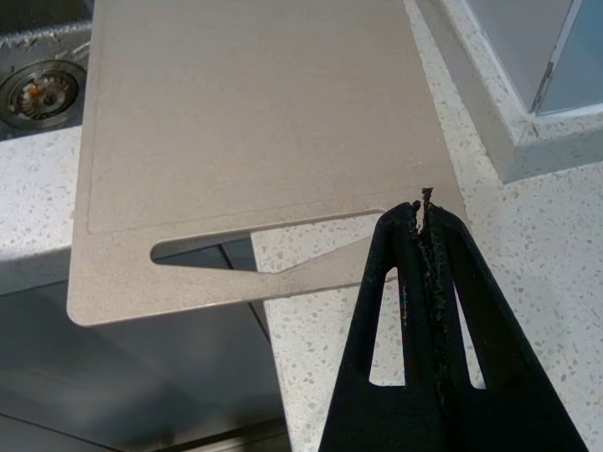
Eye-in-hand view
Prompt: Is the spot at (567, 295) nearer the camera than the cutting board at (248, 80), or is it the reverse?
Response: the spot at (567, 295)

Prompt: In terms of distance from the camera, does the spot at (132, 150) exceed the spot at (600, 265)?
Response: yes

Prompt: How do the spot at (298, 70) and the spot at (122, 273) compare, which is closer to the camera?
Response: the spot at (122, 273)

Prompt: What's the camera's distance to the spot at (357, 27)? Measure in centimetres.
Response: 41.7 centimetres

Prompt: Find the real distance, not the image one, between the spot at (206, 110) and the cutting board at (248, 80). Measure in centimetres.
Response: 3.8 centimetres

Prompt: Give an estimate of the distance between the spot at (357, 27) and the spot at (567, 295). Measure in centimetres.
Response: 25.2 centimetres

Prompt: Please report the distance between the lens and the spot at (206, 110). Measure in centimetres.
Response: 40.0 centimetres

